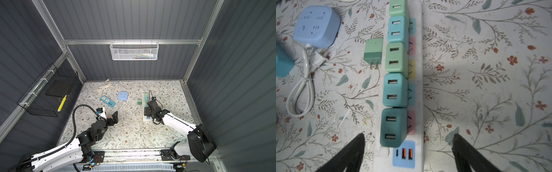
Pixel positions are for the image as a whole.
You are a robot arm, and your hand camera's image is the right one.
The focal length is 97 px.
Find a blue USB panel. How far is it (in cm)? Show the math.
Location: (403, 163)
Opposite edges: (393, 153), (415, 154)
Apparent span = sqrt((415 - 393)^2 + (154 - 153)^2) = 22 px
Actual span: about 3.2 cm
Distance from the camera = focal length * actual span / apparent span = 97 * 3.2 / 22 = 14.1 cm
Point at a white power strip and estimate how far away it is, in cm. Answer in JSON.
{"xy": [419, 89], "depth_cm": 15.3}
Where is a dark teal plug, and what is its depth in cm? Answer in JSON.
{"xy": [394, 126], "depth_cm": 10.9}
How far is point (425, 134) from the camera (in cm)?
17.3
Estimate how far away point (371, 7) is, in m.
0.257
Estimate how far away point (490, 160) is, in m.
0.151
